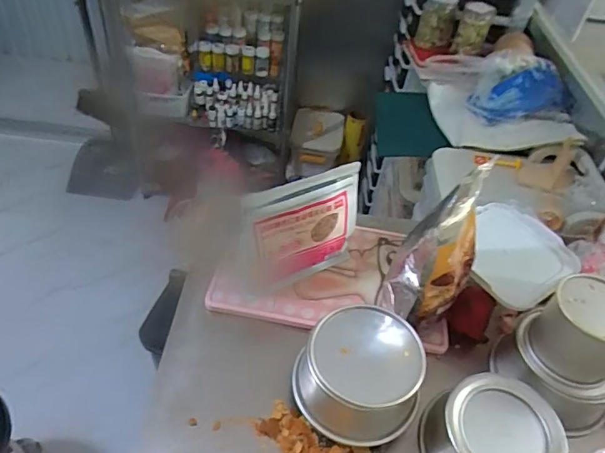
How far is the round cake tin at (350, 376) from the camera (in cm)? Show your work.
Endpoints: (359, 304), (359, 446)
Real size ≈ 17.8 cm
Size in pixels = 446 − 304 = 142 px
Focal length ≈ 480 px
Distance = focal length × real size / size in pixels = 480 × 17.8 / 142 = 60.2 cm
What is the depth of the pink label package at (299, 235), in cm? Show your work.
Endpoints: (358, 162), (250, 290)
Real size ≈ 25.0 cm
Size in pixels = √((358 − 250)² + (290 − 162)²) = 167 px
Distance = focal length × real size / size in pixels = 480 × 25.0 / 167 = 71.9 cm
